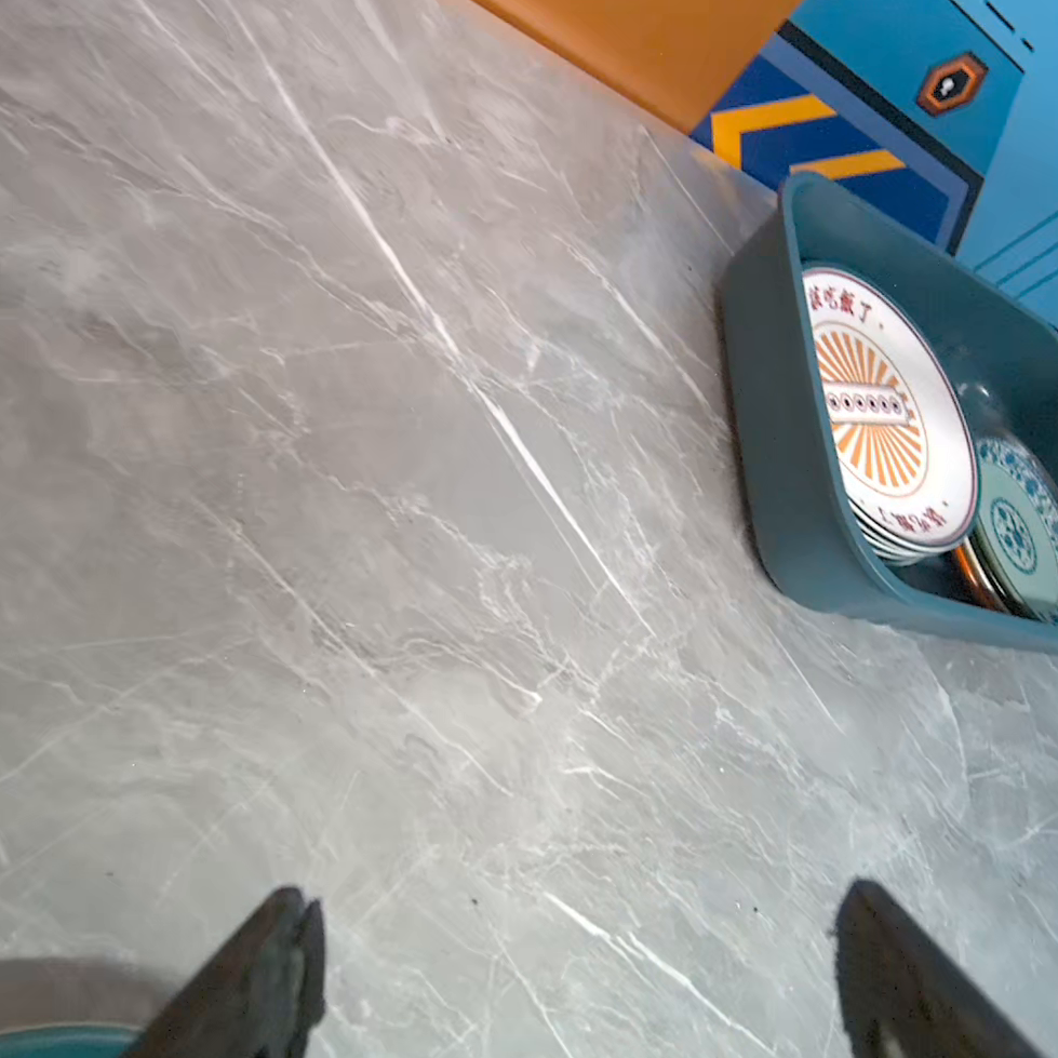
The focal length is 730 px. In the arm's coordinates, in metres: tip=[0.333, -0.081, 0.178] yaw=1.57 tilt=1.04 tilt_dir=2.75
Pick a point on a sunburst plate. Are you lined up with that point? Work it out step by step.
Sunburst plate: pixel (883, 403)
Going straight down, the gripper lands at: (269, 913)
Offset right in the image ≈ 0.319 m
Offset up in the image ≈ 0.266 m
Image right, in the arm's axes = (cos(yaw), sin(yaw)) = (cos(1.57), sin(1.57)) = (0.001, 1.000)
Image up, in the arm's axes = (-sin(yaw), cos(yaw)) = (-1.000, 0.001)
Move = offset right × image right + offset up × image up = 0.319 × (0.001, 1.000) + 0.266 × (-1.000, 0.001) = (-0.266, 0.319) m
New position = tip + move = (0.333, -0.081) + (-0.266, 0.319) = (0.067, 0.238) m
Length of the move = √((-0.266)² + 0.319²) = 0.415 m
Lined up (within 0.02 m)? 0.415 ≥ 0.02, so no
